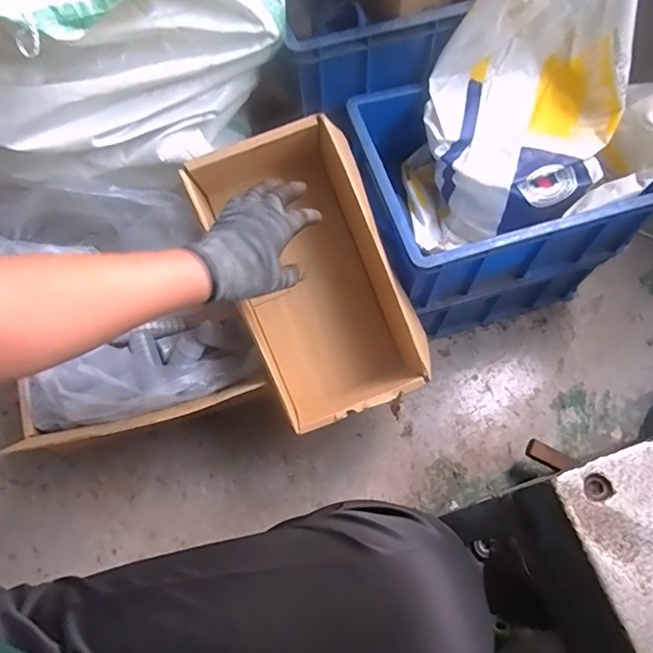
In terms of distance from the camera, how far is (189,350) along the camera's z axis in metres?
0.73

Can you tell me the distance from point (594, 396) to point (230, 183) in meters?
0.68

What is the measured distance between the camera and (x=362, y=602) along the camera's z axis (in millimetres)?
317

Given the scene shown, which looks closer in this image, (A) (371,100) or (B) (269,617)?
(B) (269,617)

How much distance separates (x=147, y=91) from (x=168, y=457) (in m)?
0.53

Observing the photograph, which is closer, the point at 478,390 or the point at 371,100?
the point at 371,100

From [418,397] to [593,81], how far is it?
527mm

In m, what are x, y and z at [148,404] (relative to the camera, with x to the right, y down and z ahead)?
(-0.237, 0.105, 0.689)

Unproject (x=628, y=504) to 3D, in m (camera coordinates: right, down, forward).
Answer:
(0.228, 0.135, 0.377)

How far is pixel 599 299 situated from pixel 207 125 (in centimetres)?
73.6

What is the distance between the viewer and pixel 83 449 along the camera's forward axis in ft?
2.73

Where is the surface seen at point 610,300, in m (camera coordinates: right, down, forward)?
(0.526, -0.047, 0.947)

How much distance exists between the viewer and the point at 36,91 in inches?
23.13

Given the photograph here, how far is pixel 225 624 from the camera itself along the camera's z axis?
32.9cm

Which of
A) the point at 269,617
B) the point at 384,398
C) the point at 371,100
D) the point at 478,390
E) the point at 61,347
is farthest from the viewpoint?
the point at 478,390

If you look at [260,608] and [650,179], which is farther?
[650,179]

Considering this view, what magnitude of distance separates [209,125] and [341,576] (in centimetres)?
62.1

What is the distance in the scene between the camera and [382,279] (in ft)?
2.35

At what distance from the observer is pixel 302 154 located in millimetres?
708

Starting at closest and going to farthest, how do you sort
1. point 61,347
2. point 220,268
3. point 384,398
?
point 61,347, point 220,268, point 384,398

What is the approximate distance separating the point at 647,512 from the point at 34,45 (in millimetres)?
677

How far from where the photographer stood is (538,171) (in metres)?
0.72

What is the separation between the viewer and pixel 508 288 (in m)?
0.81
